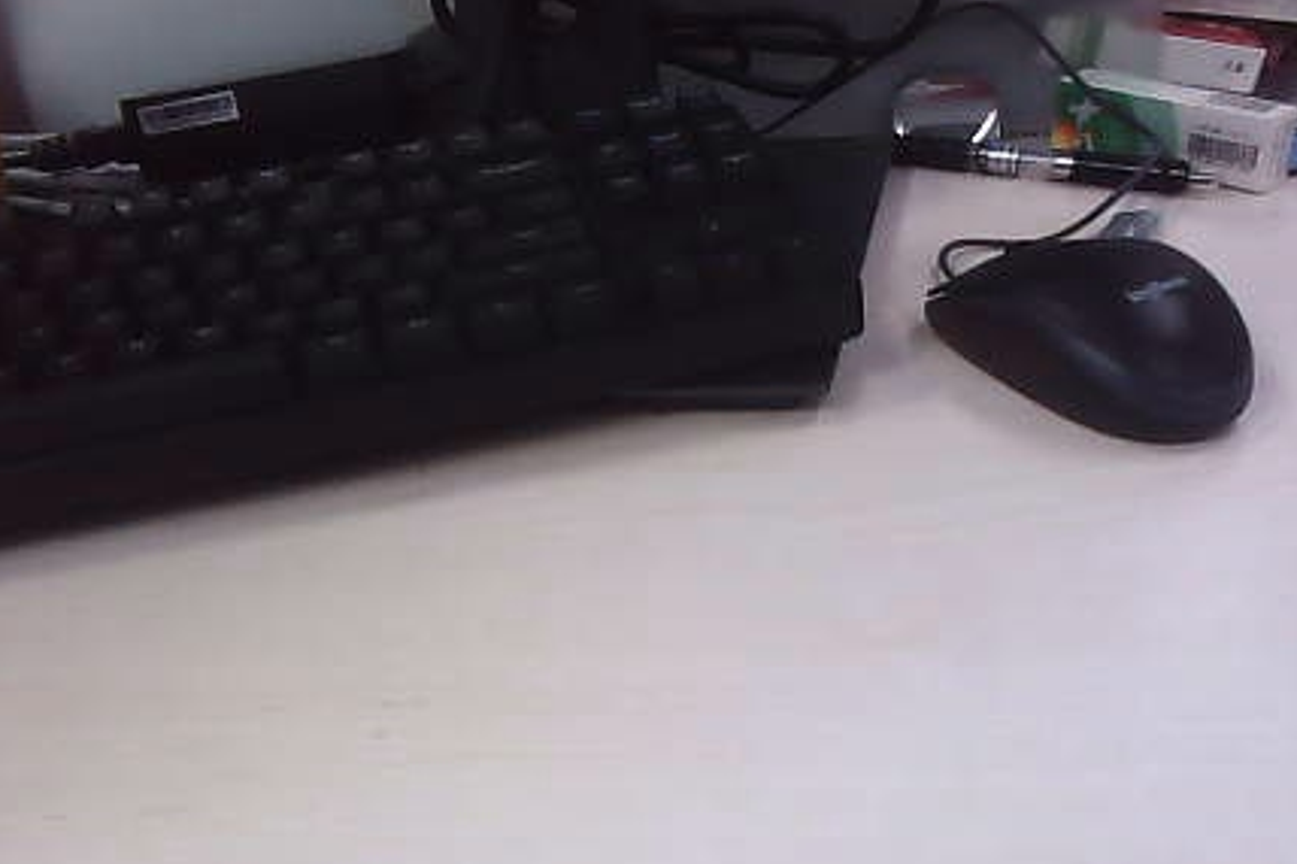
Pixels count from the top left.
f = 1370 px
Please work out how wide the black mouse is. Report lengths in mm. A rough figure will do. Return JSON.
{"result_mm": 58}
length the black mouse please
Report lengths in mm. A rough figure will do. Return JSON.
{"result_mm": 89}
